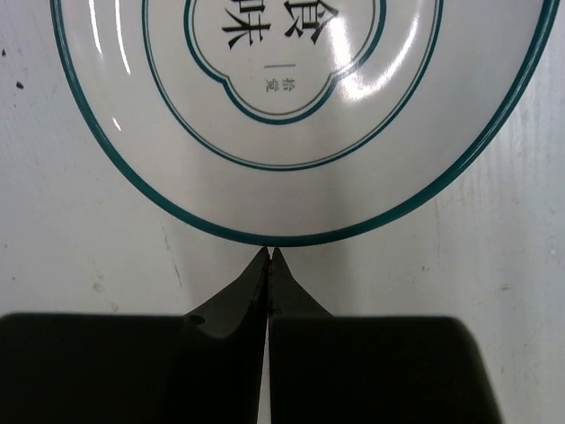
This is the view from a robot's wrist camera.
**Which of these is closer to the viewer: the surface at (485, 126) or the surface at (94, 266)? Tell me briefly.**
The surface at (485, 126) is closest.

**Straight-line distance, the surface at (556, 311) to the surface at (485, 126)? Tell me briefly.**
About 0.086m apart.

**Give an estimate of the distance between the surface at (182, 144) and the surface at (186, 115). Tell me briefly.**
roughly 0.013m

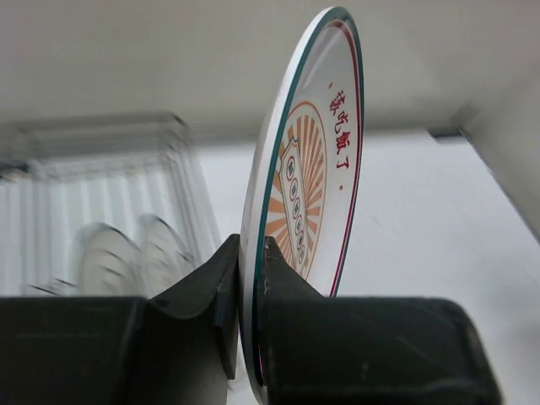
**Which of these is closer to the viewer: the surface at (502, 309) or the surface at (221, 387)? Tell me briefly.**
The surface at (221, 387) is closest.

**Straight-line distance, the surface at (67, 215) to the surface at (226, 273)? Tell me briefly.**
About 0.527m apart.

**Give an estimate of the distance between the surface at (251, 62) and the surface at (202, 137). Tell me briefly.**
roughly 0.183m

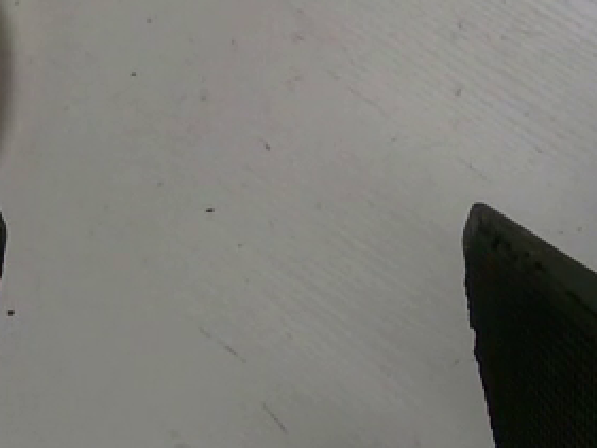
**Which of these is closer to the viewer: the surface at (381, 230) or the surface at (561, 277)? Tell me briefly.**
The surface at (561, 277) is closest.

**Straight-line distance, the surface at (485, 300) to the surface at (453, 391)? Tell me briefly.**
About 0.240m apart.

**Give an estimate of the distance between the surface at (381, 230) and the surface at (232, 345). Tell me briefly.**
roughly 0.091m

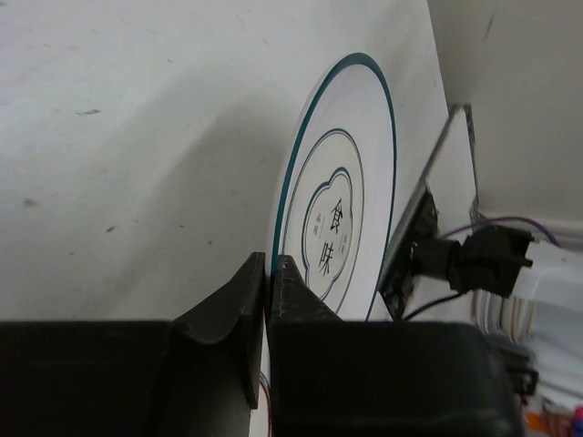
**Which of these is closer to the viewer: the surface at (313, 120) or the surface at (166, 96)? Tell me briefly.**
The surface at (313, 120) is closest.

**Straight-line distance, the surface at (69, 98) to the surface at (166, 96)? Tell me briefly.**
About 0.056m apart.

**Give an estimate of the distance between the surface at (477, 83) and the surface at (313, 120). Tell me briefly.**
roughly 0.586m

